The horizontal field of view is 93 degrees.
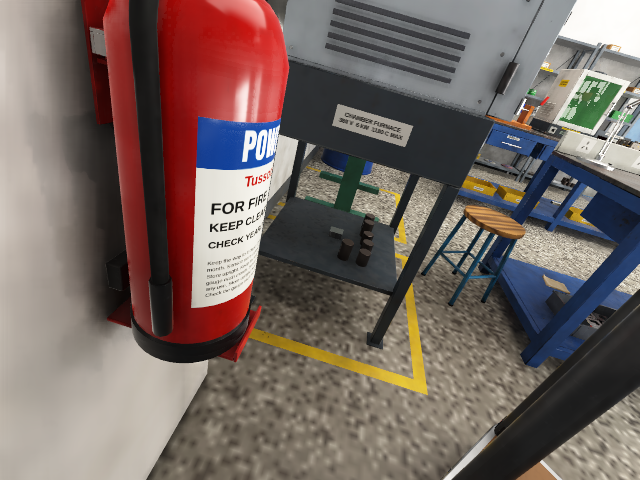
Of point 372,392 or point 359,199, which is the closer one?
point 372,392

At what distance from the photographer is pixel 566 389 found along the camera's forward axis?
0.400 m

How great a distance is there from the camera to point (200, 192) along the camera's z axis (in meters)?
0.261

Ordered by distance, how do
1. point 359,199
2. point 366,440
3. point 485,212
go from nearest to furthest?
point 366,440
point 485,212
point 359,199

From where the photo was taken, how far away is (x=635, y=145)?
2730mm

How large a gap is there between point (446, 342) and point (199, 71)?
1.477 m

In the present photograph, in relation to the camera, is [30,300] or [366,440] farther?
[366,440]

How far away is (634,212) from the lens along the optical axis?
1.105 m

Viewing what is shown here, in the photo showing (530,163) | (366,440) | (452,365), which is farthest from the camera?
(530,163)

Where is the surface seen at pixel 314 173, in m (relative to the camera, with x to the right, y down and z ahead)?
(-0.052, -0.623, 2.867)

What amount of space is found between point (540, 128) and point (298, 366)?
3.353m

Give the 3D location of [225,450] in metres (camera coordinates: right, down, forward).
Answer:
(-0.257, 0.573, 0.833)

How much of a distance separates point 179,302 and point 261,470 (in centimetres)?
73.6

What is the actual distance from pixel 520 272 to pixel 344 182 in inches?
48.49

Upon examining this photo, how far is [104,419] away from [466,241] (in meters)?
2.450

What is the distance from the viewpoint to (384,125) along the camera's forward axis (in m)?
0.864

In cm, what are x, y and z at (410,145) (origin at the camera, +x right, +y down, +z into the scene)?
(26.0, -27.1, 87.8)

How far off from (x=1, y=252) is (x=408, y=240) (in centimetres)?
211.8

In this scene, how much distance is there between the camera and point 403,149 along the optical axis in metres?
0.887

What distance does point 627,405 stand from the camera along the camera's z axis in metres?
1.341

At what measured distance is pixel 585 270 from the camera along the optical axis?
249.8 cm

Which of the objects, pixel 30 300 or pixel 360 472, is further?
pixel 360 472

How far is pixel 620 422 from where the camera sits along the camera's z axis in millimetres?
1251
